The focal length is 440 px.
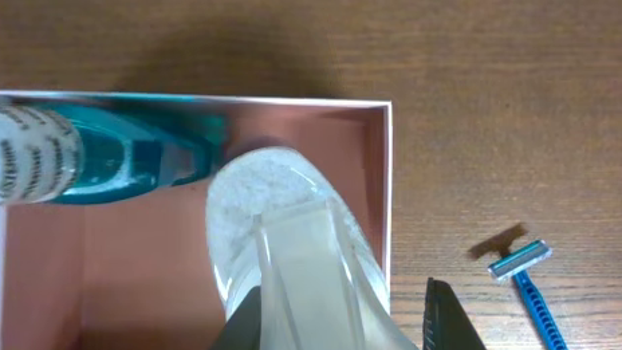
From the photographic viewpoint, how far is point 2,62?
29.8 centimetres

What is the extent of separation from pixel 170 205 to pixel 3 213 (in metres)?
0.101

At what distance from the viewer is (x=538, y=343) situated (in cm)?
30.7

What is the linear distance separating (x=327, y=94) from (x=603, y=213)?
0.215m

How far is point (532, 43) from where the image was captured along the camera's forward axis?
0.988ft

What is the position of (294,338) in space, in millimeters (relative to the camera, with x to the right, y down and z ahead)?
(-3, 27, 75)

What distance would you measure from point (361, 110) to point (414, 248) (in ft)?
0.400

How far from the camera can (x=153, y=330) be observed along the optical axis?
304mm

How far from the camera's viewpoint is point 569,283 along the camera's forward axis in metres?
0.306

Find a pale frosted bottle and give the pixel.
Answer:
(287, 234)

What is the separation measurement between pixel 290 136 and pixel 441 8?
0.140 metres

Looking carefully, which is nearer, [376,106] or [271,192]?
[271,192]

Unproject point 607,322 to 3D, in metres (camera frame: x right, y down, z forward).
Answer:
(0.211, 0.105, 0.308)

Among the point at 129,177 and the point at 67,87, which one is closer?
the point at 129,177

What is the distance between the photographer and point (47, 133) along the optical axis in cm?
13.9

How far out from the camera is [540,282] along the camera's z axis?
306 millimetres

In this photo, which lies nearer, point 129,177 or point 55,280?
point 129,177

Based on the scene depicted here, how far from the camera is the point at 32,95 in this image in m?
0.207
